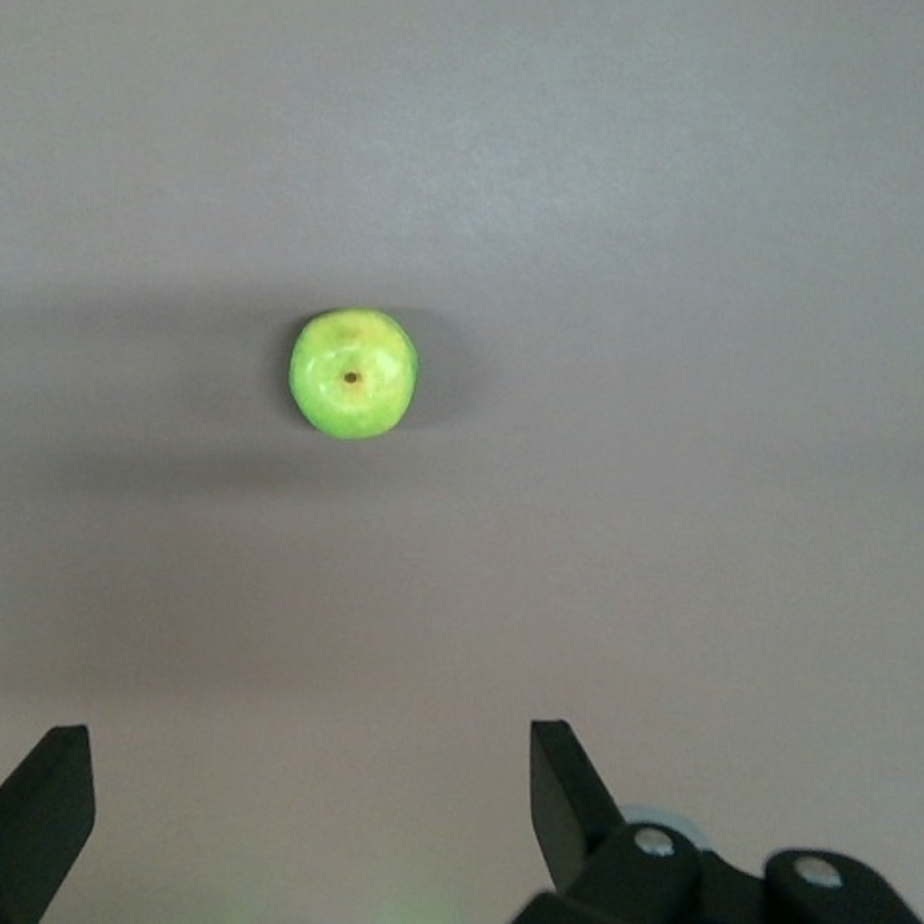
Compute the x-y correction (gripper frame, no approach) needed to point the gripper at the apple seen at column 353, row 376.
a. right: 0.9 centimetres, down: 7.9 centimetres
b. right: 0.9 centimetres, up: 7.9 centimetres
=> b. right: 0.9 centimetres, up: 7.9 centimetres
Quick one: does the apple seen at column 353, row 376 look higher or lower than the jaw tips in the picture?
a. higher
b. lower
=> a. higher
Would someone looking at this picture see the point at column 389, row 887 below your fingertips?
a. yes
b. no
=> a. yes
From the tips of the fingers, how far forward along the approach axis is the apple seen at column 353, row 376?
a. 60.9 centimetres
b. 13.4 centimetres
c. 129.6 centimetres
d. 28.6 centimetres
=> d. 28.6 centimetres
